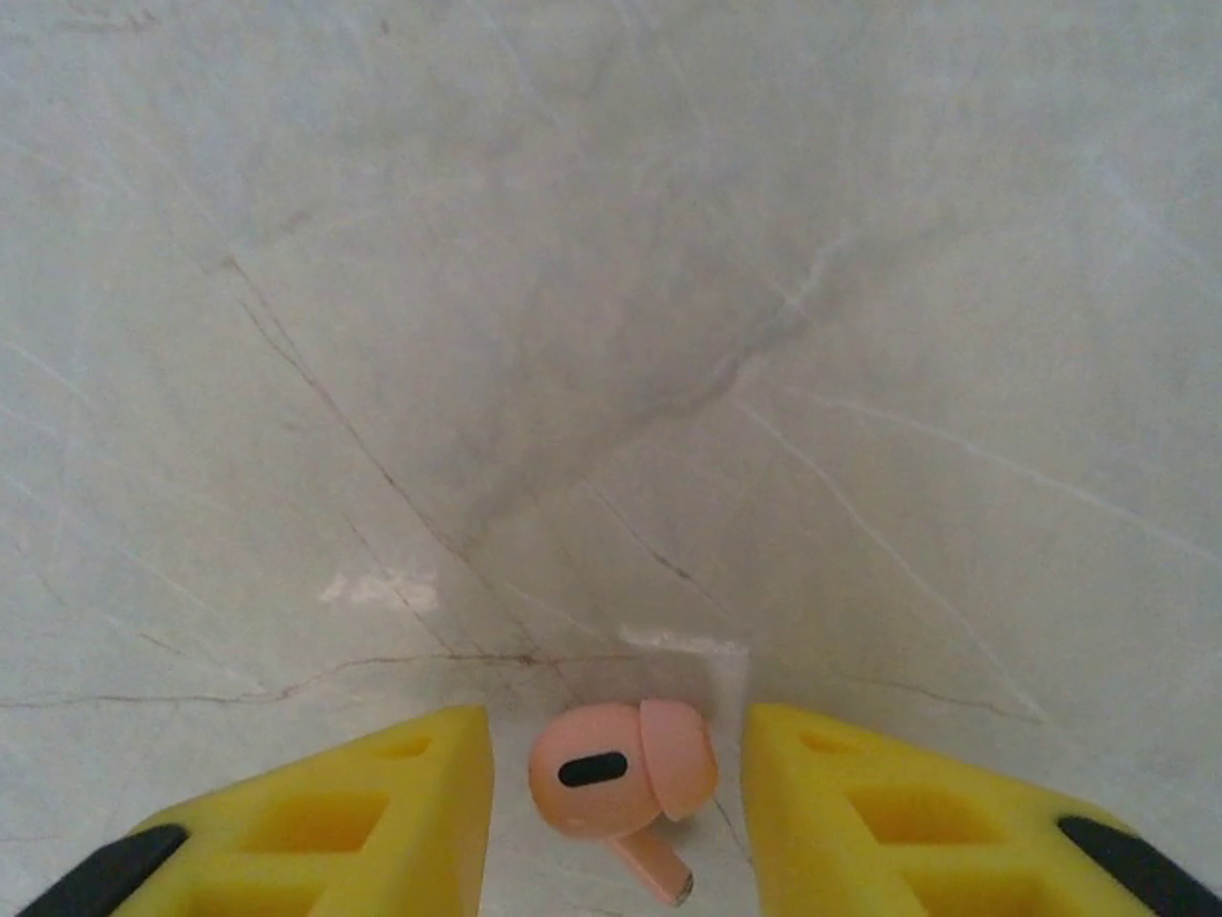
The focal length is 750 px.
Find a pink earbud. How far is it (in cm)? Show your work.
Location: (613, 765)
Endpoints: (529, 769), (697, 808)
Size in pixels = √((697 − 529)² + (808 − 769)²) = 172 px
Physical size ≈ 2.1 cm
Distance = focal length × physical size / size in pixels = 750 × 2.1 / 172 = 9.2 cm
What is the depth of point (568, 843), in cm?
10.7
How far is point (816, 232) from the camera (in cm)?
7.2
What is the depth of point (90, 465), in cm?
9.5
